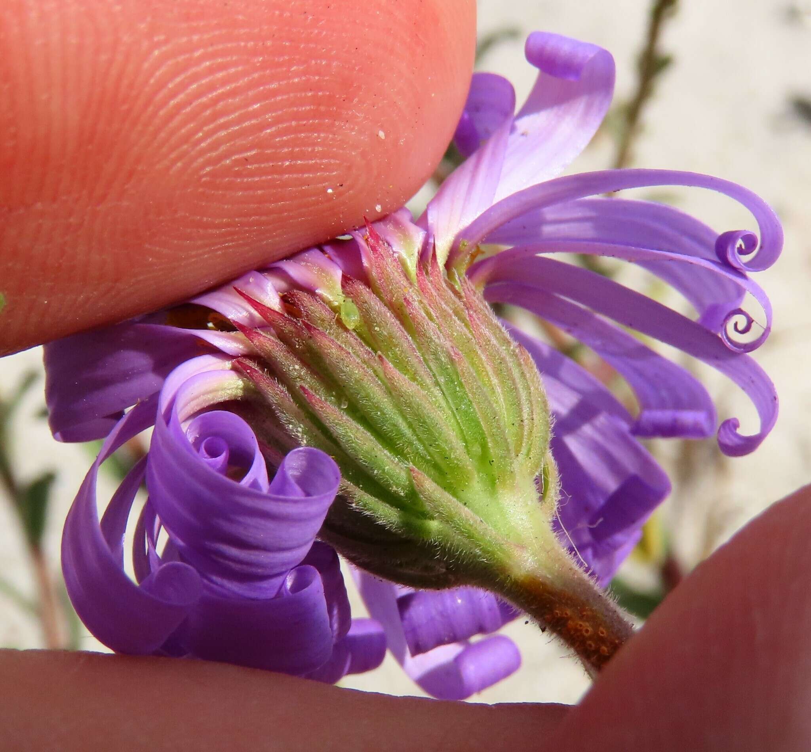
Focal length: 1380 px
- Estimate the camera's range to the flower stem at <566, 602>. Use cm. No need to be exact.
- approximately 6 cm
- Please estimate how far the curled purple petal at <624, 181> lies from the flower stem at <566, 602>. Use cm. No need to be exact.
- approximately 2 cm
